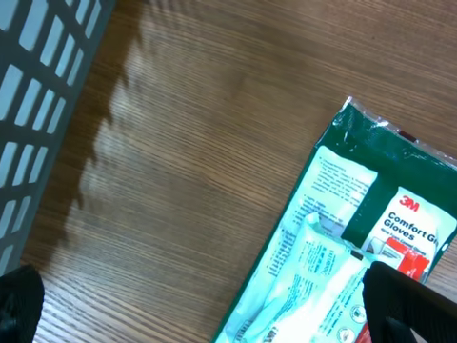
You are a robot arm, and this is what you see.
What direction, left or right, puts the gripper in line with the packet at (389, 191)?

Right.

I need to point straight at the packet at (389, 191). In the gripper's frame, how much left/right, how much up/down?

154 mm right / 53 mm down.

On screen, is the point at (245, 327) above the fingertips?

No.

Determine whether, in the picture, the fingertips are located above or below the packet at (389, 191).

Below.

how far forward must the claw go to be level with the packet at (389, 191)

149 mm.

